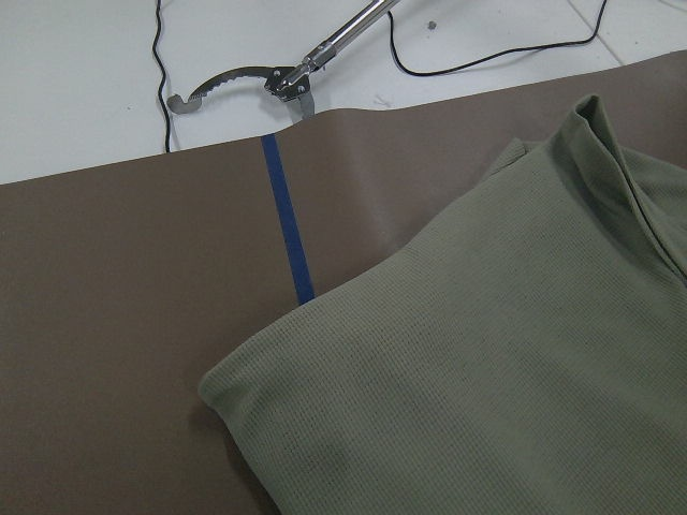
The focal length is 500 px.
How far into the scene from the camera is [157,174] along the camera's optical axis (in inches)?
13.55

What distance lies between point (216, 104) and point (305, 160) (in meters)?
0.23

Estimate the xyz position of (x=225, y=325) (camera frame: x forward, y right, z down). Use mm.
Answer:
(285, -67, 37)

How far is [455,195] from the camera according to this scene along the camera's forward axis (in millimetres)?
332

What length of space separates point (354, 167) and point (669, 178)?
0.21m

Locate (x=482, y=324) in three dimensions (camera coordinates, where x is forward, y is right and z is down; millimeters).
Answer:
(280, 78, 36)

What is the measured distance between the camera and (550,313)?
28.4cm

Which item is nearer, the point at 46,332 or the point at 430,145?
the point at 46,332

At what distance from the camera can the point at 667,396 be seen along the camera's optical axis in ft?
0.84

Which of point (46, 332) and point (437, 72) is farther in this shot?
point (437, 72)

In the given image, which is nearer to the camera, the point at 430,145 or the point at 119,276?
the point at 119,276

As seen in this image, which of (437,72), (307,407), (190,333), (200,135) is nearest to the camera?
(307,407)

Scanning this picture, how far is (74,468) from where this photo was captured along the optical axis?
246 mm

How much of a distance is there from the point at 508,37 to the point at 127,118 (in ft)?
1.44

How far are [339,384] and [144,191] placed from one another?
0.628 feet

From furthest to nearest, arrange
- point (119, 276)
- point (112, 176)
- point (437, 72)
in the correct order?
point (437, 72), point (112, 176), point (119, 276)

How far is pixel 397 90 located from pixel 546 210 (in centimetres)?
27.4

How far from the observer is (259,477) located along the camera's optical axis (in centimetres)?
24.2

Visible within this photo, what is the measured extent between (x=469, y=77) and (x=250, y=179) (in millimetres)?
324

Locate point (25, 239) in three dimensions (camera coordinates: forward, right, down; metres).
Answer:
(0.318, -0.204, -0.013)

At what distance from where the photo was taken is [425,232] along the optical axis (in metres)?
0.30

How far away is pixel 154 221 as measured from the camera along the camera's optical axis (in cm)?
32.4

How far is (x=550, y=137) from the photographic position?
344mm
